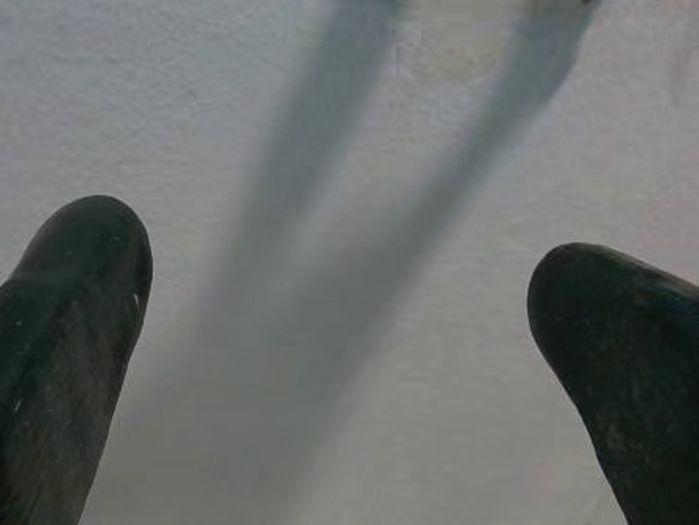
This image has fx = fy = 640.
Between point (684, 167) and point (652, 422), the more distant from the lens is point (684, 167).
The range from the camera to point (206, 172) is 23.9 cm.
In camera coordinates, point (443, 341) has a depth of 34.3 cm.
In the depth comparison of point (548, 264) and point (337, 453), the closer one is point (548, 264).
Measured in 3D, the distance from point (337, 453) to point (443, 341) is 9.4 cm.
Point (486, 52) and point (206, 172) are 11.8 cm apart.
